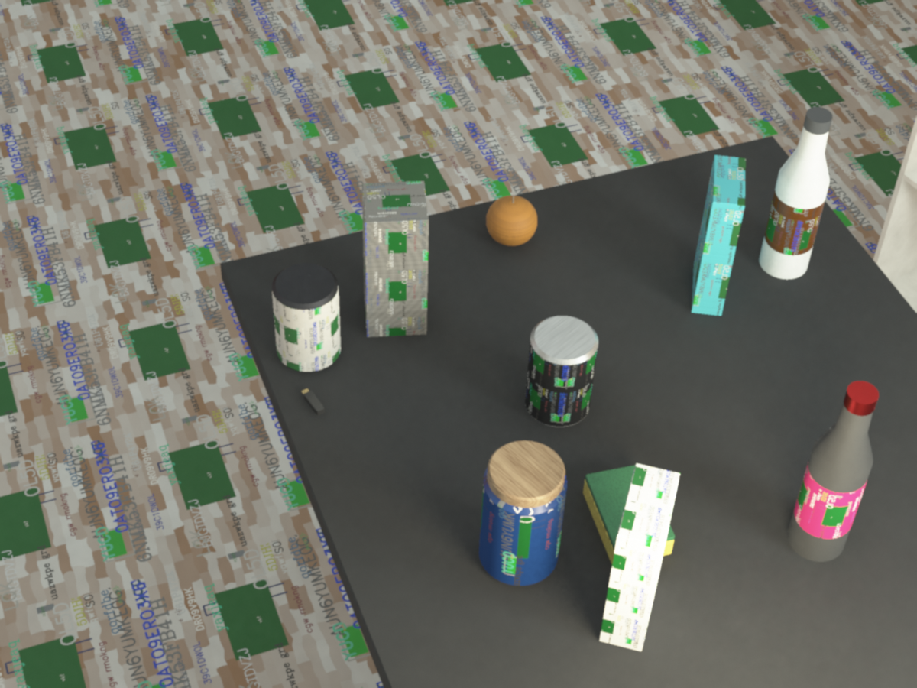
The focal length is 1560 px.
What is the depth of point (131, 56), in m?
3.24
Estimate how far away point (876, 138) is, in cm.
312.1
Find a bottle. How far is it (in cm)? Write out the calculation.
Position in the image: (798, 201)
Edge pixels: (776, 187), (824, 198)
Span in the image = sqrt((824 - 776)**2 + (198 - 187)**2) = 49 px
Actual span ~ 5.8 cm
Depth = focal length * actual span / span in the image = 1560 * 5.8 / 49 = 184.7 cm
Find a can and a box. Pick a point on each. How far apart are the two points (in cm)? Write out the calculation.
Can: pixel (561, 371), depth ~ 167.5 cm
Box: pixel (718, 235), depth ~ 178.5 cm
Offset across the image ~ 24.3 cm
Depth offset = 178.5 - 167.5 = 11.0 cm
Distance = sqrt(offset across the image**2 + depth offset**2) = sqrt(24.3**2 + 11.0**2) = 26.7 cm
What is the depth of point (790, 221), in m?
1.86
